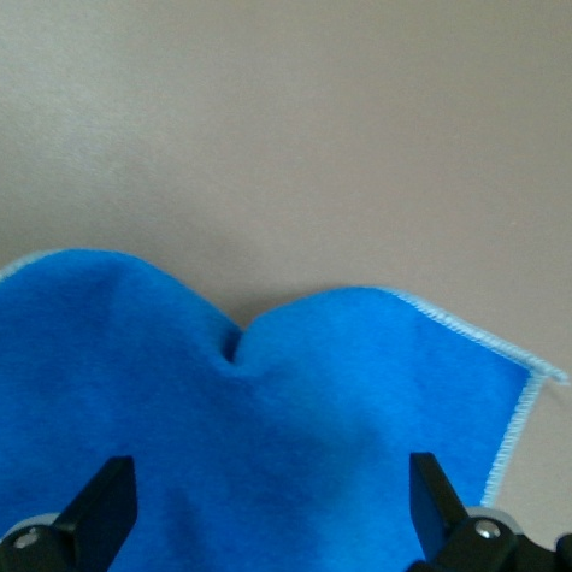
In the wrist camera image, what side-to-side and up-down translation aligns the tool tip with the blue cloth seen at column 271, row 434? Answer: Left 0.1 cm, up 1.1 cm.
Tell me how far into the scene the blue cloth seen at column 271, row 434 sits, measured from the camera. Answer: ~16.1 cm.
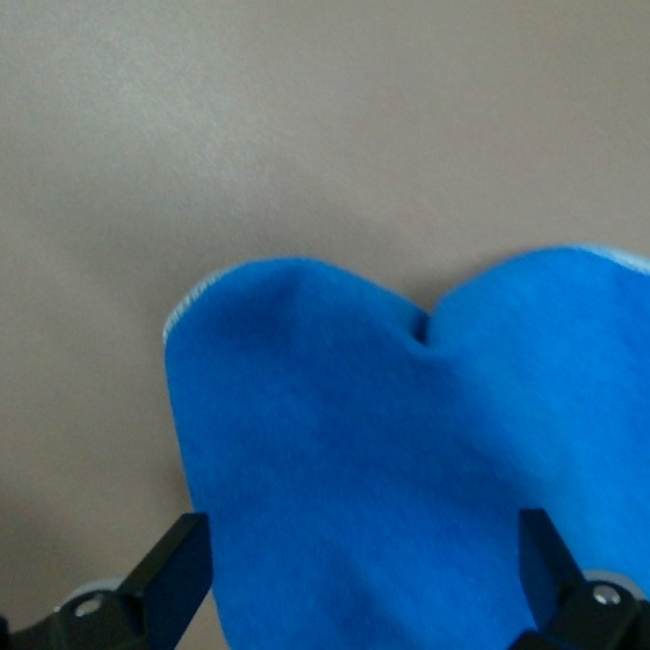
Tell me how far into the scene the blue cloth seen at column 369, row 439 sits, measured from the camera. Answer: ~19.1 cm.
